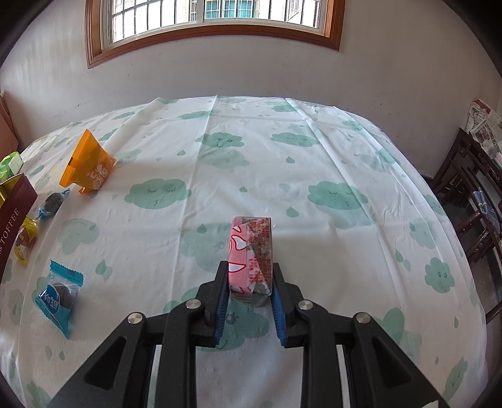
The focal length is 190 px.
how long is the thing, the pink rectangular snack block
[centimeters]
5.3 cm
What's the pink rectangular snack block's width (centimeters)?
2.4 cm
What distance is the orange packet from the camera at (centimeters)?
15.7 cm
